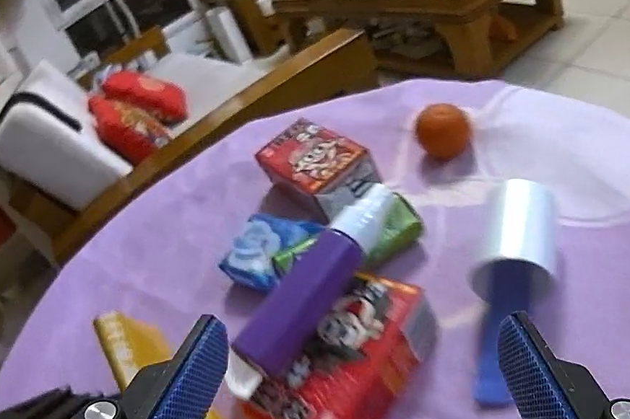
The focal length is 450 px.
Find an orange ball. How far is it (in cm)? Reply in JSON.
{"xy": [441, 128], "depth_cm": 28.4}
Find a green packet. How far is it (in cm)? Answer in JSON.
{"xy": [404, 226], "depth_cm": 24.2}
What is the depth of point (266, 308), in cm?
17.8
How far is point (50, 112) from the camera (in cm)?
79.2
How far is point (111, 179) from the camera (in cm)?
89.3
